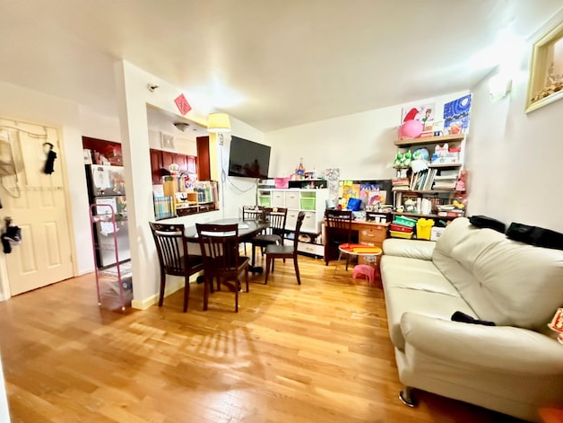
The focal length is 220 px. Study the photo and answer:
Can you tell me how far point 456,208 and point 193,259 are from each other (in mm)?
3239

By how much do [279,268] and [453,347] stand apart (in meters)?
2.54

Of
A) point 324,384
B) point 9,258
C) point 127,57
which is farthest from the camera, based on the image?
point 9,258

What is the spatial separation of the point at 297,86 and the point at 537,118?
2157 mm

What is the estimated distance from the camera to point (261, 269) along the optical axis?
3230mm

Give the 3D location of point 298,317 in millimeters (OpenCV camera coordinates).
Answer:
(163, 1021, 2132)

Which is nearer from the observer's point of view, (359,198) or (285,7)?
(285,7)

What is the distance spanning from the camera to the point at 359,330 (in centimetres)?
193

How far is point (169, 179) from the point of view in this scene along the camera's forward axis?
8.85ft

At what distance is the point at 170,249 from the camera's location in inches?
88.5

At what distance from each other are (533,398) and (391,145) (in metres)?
3.16

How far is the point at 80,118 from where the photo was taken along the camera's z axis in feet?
10.7

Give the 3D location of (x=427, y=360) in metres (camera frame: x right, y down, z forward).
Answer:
(0.75, 0.76, 1.13)

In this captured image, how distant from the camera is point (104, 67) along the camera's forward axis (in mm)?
2228

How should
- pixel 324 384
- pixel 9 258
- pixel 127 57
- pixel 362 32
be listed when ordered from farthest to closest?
pixel 9 258, pixel 127 57, pixel 362 32, pixel 324 384

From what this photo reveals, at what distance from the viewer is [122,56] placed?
2.03 meters

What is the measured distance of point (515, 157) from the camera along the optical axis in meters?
1.86

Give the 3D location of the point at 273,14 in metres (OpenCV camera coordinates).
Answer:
(-0.05, -1.37, 1.57)

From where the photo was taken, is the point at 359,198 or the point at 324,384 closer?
the point at 324,384

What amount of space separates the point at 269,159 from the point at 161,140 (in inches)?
80.7

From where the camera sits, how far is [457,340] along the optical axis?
1.02 m

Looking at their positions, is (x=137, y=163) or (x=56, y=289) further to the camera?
(x=56, y=289)

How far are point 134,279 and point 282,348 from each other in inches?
66.7
